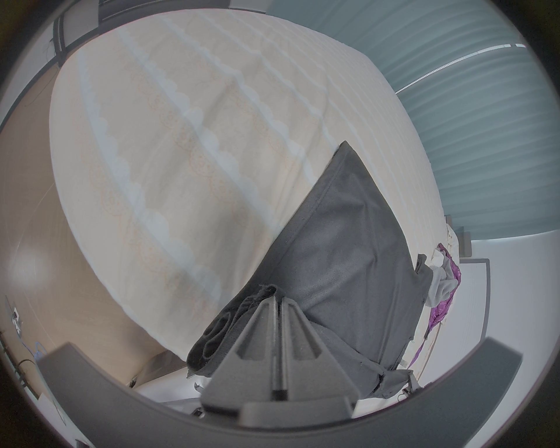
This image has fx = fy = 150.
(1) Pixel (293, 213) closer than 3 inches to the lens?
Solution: No
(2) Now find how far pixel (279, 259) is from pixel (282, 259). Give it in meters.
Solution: Just about 0.003 meters.
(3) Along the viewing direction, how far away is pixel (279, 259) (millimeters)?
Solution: The depth is 129 millimeters.
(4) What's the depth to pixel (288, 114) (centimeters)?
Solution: The depth is 16.2 centimeters.
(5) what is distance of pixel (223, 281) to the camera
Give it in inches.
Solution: It's 4.5 inches away.
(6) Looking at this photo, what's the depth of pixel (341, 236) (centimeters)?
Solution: Roughly 16.8 centimeters from the viewpoint.
